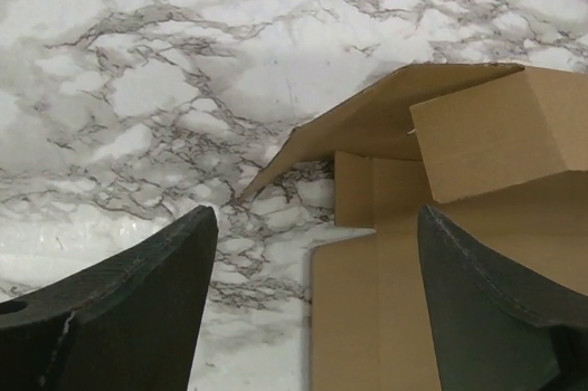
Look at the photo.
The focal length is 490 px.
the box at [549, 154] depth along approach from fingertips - 2 in
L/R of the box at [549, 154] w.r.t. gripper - right
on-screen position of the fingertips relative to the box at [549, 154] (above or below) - below
